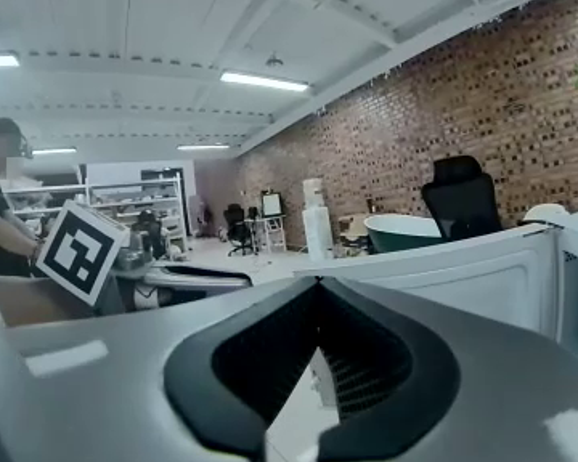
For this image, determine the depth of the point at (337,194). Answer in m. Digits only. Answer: 3.60
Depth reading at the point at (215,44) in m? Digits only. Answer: 2.16
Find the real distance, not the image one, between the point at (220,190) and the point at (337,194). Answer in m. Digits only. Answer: 2.85
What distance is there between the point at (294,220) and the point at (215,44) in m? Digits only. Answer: 3.32
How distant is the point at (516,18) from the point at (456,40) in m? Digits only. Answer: 0.66
